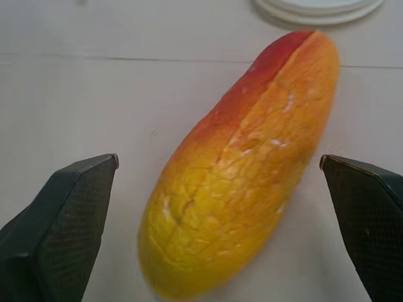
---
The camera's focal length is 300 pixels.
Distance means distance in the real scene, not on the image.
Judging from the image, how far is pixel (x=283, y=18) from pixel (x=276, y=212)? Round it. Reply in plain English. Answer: Roughly 6 inches.
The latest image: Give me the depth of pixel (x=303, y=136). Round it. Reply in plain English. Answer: 4 inches from the camera.
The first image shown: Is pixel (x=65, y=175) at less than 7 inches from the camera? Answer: yes
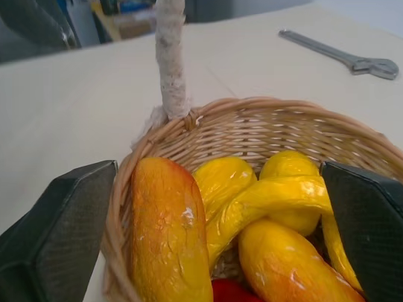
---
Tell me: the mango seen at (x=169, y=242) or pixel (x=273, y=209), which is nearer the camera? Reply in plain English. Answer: The mango seen at (x=169, y=242) is nearer.
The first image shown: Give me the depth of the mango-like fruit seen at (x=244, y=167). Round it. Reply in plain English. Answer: Estimated at 4 inches.
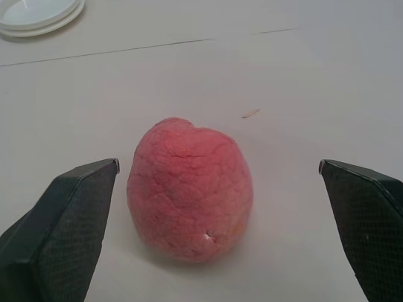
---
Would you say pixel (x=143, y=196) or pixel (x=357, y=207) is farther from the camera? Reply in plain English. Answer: Probably pixel (x=143, y=196).
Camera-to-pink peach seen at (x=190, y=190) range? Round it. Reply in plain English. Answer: Close to 5 inches.
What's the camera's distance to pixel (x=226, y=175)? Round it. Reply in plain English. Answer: Approximately 5 inches.
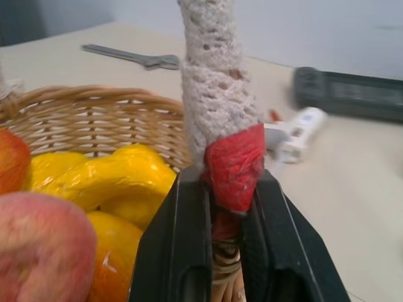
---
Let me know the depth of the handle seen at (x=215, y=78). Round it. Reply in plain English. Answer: About 3 inches.
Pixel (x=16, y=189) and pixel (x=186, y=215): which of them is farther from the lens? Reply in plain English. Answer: It would be pixel (x=16, y=189).
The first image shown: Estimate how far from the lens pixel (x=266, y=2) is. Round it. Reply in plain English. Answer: The depth is 7 inches.
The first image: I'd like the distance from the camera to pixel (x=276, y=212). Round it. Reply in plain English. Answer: It's roughly 4 inches from the lens.
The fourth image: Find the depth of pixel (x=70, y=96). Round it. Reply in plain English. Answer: Looks like 9 inches.
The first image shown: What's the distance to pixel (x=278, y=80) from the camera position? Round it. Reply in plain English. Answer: Approximately 4 inches.
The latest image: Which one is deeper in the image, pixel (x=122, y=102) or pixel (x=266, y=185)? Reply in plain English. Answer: The farther one is pixel (x=122, y=102).
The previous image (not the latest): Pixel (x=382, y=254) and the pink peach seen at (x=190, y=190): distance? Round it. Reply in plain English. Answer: I get 3 inches.
